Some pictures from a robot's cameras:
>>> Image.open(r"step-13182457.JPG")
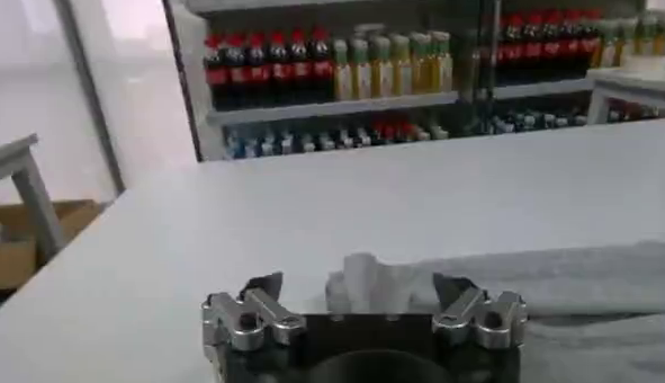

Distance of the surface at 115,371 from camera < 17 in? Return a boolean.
True

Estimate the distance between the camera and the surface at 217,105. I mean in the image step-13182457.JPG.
Approx. 51.2 in

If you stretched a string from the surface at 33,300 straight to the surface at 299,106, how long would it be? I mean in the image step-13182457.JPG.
Approx. 41.5 in

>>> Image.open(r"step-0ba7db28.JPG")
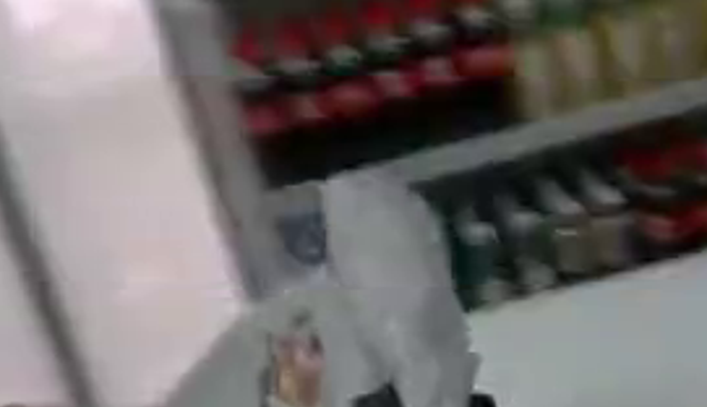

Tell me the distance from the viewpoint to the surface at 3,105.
Approx. 78.5 in

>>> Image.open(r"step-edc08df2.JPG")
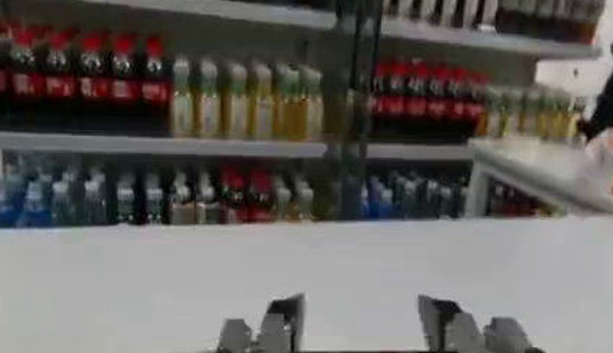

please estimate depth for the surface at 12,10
Approx. 55.2 in

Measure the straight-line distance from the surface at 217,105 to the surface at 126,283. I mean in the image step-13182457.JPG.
Approx. 42.5 in

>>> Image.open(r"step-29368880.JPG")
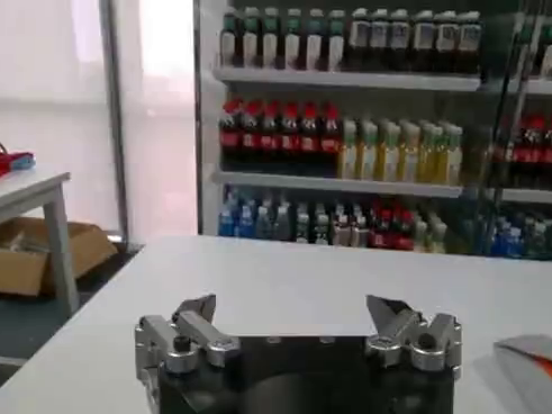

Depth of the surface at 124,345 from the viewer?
Approx. 14.3 in

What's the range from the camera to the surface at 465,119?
Approx. 52.8 in

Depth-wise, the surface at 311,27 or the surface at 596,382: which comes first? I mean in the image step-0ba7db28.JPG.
The surface at 596,382

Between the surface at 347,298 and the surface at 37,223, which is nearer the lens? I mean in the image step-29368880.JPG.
The surface at 347,298

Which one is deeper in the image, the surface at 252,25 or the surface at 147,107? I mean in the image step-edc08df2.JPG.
The surface at 252,25

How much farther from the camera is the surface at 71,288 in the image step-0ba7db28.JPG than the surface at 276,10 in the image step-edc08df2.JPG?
34.0 in

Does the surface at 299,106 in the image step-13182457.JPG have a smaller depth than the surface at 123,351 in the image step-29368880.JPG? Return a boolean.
False

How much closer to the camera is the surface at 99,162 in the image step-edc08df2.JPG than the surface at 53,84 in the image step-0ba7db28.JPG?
21.1 in

